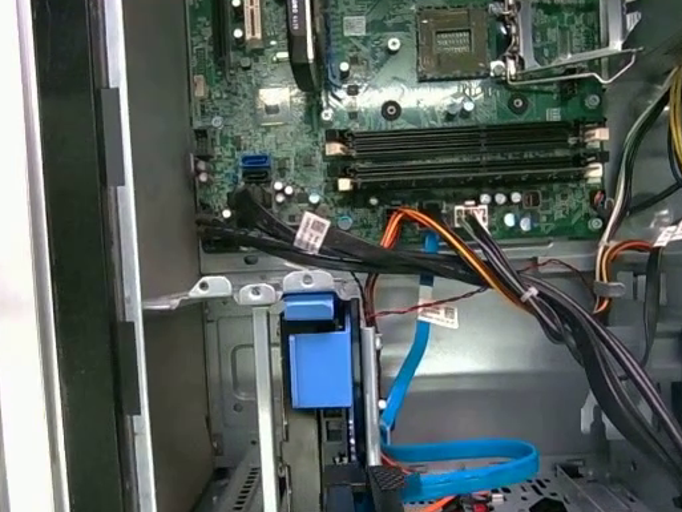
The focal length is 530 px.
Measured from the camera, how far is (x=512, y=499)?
0.30 m

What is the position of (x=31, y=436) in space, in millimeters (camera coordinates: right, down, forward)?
(-212, 124, 347)

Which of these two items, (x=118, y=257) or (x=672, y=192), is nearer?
(x=118, y=257)

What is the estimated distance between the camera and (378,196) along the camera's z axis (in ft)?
1.05

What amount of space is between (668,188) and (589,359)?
154mm

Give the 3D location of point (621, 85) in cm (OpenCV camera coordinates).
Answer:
(17.2, -10.4, 33.3)

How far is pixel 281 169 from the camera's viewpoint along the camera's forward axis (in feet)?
1.07

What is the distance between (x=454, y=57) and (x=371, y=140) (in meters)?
0.07

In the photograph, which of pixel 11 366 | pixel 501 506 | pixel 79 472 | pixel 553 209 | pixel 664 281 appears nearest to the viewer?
pixel 79 472

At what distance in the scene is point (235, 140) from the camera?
324 millimetres

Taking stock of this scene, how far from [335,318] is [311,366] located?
19 millimetres

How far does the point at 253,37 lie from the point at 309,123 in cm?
5.8

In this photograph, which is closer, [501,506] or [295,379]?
[295,379]

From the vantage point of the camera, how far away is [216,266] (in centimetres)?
33.3

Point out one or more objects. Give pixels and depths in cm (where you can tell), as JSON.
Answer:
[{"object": "cage", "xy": [263, 361], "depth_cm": 18.6}, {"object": "blue ribbon cable", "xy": [468, 476]}]

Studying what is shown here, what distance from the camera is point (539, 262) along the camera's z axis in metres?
0.33

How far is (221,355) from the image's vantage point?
1.105 ft

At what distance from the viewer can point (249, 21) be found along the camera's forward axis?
1.024ft
